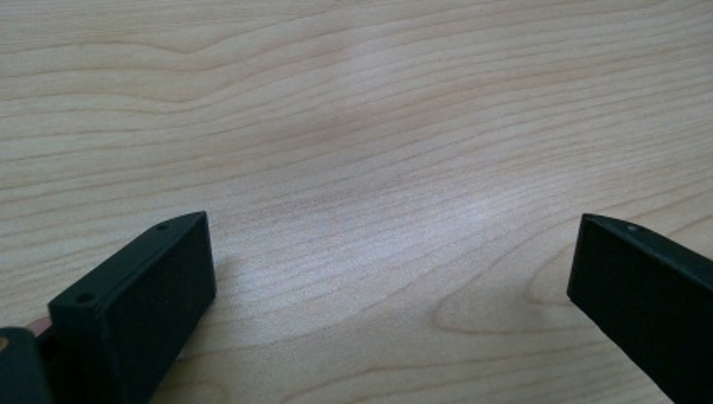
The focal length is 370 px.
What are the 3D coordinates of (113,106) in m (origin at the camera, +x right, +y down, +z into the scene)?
(-0.082, -0.032, 0.123)

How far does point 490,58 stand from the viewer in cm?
14.8

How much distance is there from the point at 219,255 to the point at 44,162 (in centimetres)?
6.4

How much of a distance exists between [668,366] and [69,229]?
143 mm

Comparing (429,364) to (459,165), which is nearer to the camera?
(429,364)

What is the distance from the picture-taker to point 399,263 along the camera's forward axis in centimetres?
10.5

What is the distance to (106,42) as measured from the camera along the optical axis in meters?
0.136

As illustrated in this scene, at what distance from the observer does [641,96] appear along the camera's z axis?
144mm

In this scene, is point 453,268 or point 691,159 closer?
point 453,268

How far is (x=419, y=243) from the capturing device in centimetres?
10.8

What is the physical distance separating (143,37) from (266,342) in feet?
0.407

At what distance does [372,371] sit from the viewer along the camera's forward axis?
3.58 inches

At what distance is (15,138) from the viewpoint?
0.375 feet

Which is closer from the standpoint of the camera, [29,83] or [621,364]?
[621,364]

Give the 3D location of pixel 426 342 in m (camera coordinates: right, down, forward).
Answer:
(0.018, 0.037, 0.095)

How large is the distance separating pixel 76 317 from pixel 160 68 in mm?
108

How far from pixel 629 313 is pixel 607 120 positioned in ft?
0.307

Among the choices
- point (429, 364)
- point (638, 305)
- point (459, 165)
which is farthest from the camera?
point (459, 165)

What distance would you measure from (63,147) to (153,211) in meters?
0.040

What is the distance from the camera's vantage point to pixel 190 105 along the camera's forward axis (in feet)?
0.412

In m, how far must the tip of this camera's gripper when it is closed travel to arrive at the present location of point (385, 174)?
0.017

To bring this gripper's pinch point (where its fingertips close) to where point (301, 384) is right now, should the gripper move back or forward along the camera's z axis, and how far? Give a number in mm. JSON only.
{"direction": "back", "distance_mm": 25}

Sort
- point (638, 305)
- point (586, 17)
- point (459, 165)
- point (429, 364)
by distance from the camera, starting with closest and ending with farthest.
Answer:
point (638, 305), point (429, 364), point (459, 165), point (586, 17)

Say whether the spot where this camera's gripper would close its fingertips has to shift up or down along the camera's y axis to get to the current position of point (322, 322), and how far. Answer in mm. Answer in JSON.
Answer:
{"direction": "down", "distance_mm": 24}

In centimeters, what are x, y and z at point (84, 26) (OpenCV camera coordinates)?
(-10.5, -6.8, 14.0)

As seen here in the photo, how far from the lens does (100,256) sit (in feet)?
0.325

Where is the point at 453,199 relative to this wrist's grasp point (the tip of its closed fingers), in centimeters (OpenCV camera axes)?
(2.1, -0.8, 0.2)
